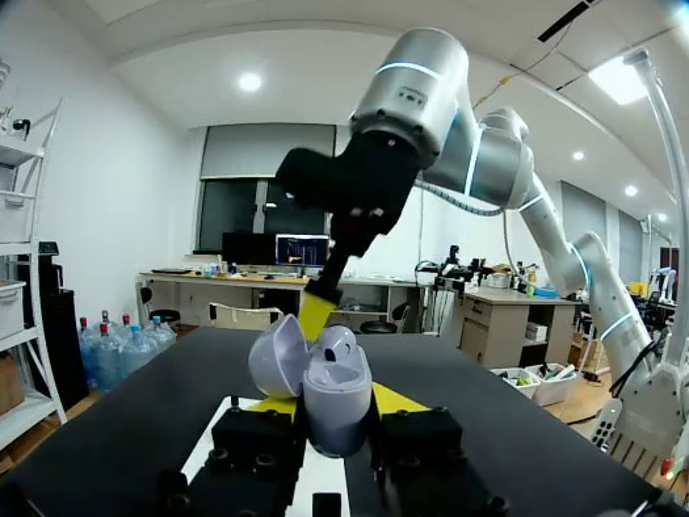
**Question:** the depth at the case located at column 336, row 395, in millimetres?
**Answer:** 85 mm.

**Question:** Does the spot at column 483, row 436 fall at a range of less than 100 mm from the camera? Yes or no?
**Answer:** No.

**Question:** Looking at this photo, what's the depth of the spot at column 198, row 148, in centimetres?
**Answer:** 281 cm.

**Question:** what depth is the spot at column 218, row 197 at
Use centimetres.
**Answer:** 292 cm.

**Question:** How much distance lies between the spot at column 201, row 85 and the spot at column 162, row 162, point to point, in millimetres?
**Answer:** 946 mm.

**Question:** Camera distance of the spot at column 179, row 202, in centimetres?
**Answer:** 276 cm.

